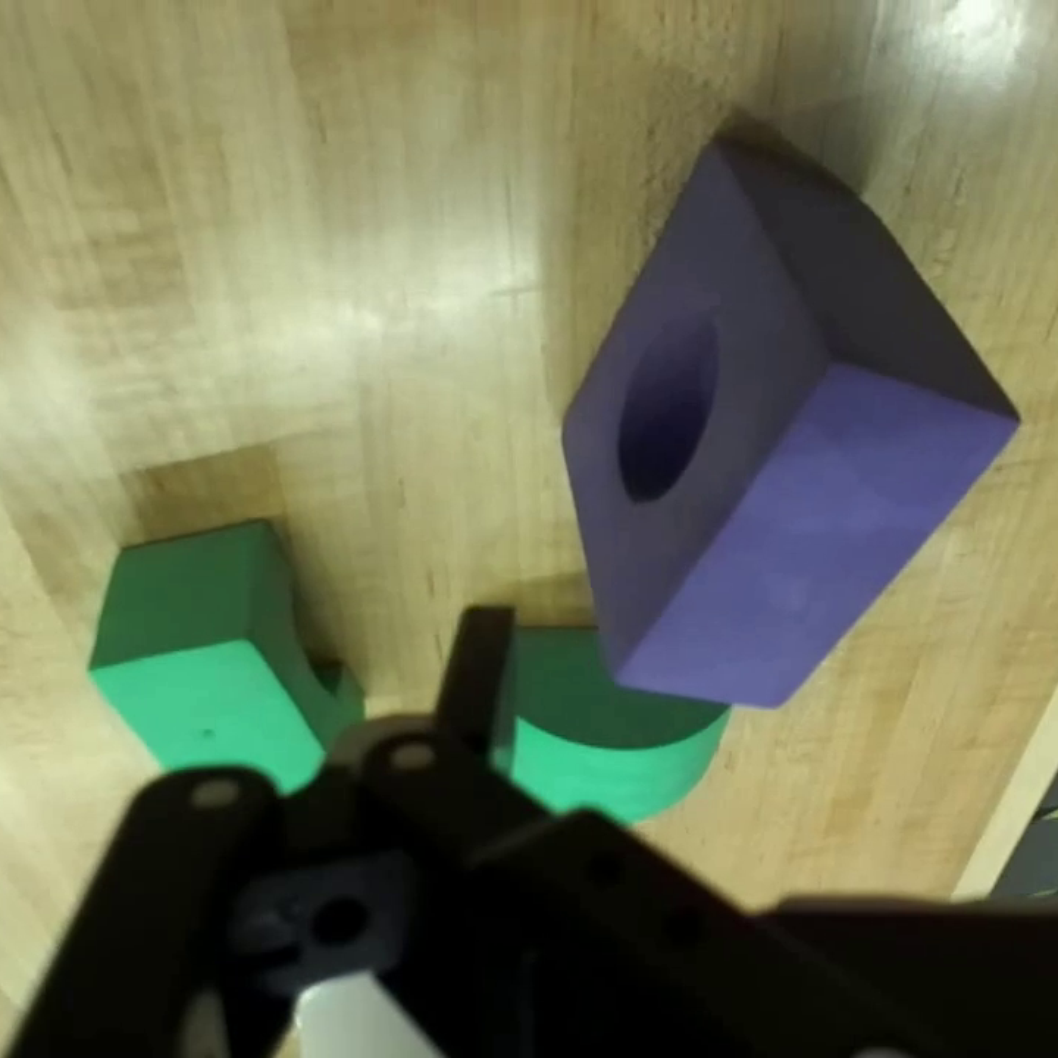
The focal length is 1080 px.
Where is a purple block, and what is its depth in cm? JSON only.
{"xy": [794, 420], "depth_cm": 16.1}
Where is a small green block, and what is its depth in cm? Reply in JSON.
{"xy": [206, 678], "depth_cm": 23.5}
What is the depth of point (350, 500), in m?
0.256
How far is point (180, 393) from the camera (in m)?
0.229
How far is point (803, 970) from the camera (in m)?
0.076
